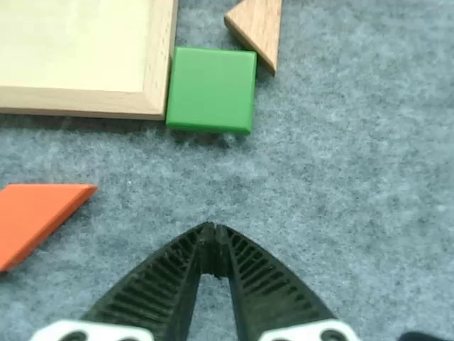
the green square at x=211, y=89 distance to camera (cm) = 13.2
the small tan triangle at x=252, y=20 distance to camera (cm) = 13.8
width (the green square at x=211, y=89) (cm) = 3.5
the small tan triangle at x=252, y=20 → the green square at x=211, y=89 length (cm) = 3.6
